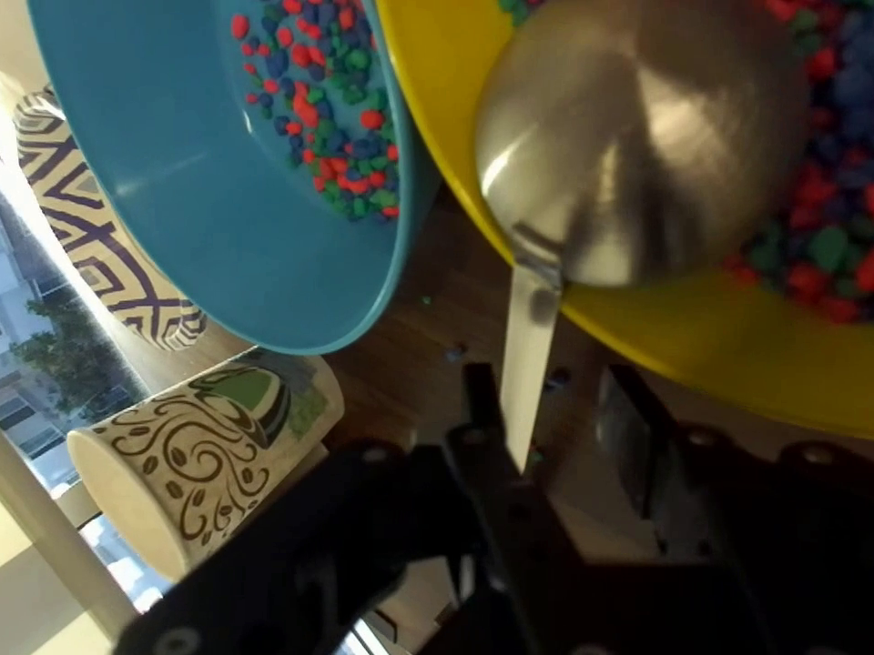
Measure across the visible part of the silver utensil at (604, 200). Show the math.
True span ≈ 5.5 cm
Opposite edges: (486, 84), (679, 273)
Span in the image = √((679 - 486)² + (273 - 84)²) = 270 px
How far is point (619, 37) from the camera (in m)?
0.12
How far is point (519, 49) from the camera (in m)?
0.13
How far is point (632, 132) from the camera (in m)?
0.12
